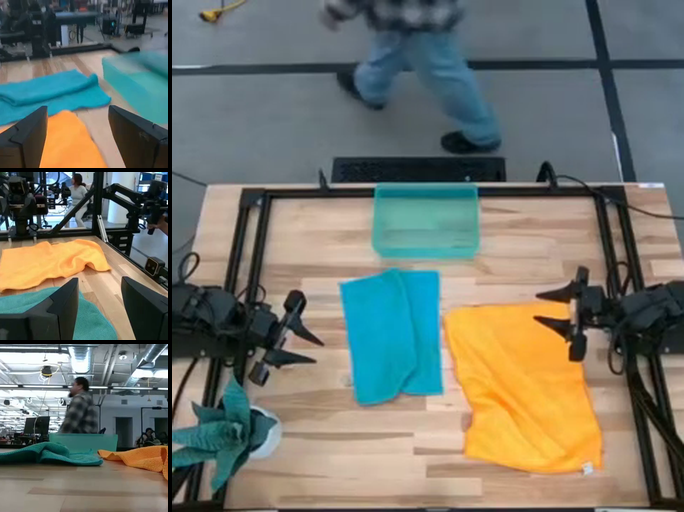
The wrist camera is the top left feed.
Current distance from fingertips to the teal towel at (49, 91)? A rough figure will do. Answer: 30 cm.
